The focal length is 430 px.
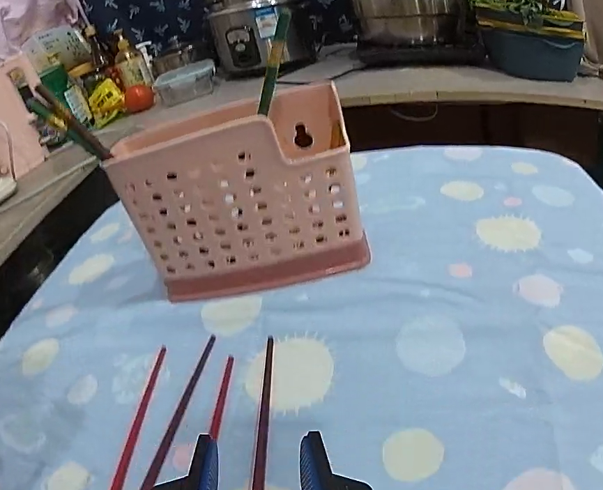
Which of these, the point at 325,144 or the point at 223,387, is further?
the point at 325,144

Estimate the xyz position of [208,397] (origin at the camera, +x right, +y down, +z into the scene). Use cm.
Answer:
(-6.4, 10.3, 27.8)

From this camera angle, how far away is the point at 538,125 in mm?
777

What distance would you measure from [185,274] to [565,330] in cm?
30.8

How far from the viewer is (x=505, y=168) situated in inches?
18.76

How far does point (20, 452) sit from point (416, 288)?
342mm

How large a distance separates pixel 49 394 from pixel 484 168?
1.695ft

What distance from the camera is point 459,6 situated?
80.6 cm

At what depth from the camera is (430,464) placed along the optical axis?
0.21 m

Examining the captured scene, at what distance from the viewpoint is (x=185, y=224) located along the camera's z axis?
13.20 inches

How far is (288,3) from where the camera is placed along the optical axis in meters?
0.93

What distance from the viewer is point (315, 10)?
3.843ft

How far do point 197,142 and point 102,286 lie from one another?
0.765ft

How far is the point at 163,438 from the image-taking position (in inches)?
9.99

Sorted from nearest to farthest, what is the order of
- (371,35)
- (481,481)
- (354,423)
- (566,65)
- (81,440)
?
1. (481,481)
2. (354,423)
3. (81,440)
4. (566,65)
5. (371,35)

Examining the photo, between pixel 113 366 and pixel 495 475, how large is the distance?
0.973 ft

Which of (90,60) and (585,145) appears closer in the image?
(585,145)

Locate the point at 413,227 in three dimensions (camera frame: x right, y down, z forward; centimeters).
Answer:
(10.5, -1.9, 39.7)

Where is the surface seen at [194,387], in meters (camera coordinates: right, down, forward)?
(-0.076, 0.100, 0.288)

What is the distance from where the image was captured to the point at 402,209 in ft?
1.41

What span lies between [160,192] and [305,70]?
750 millimetres

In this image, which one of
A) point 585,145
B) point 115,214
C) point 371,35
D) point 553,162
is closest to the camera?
point 553,162

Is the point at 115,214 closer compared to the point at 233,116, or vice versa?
the point at 233,116
